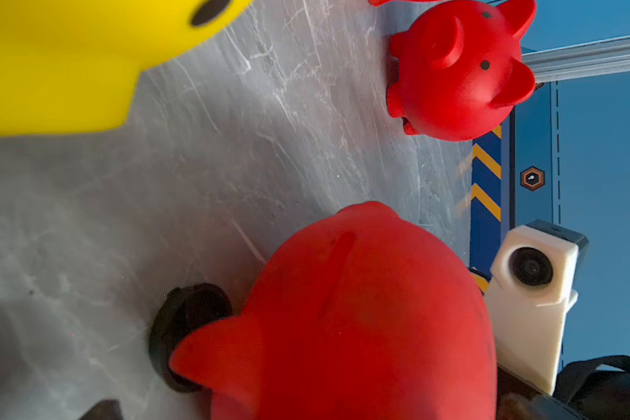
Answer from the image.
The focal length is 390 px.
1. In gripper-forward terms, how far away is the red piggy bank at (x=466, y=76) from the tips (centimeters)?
roughly 23.1 centimeters
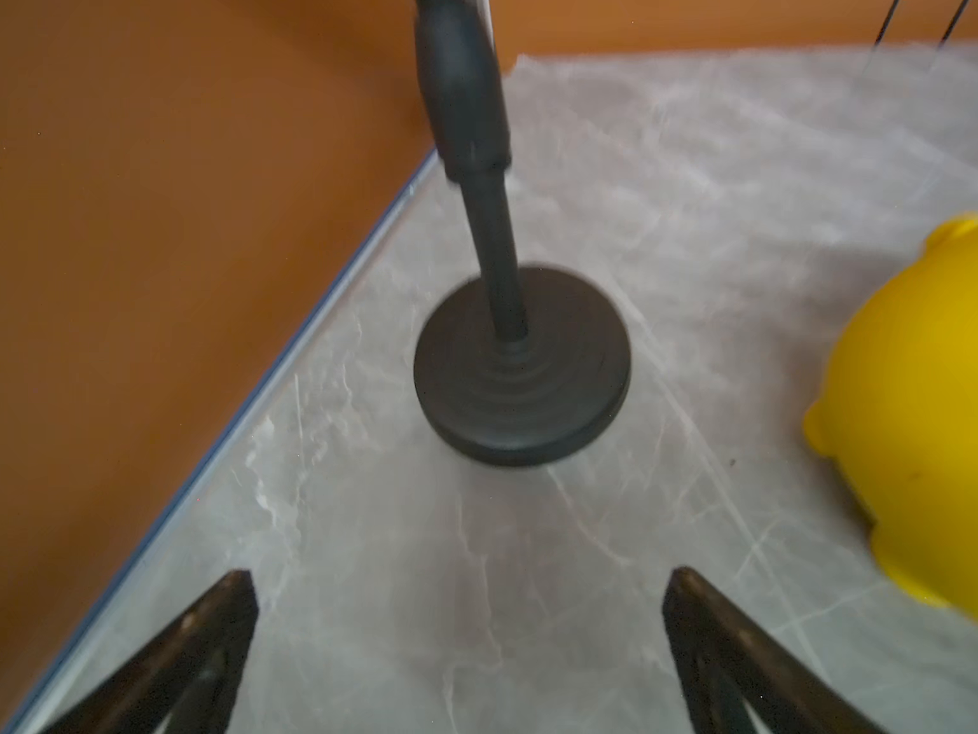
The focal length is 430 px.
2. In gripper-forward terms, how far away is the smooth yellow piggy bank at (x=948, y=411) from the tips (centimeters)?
roughly 2.4 centimeters
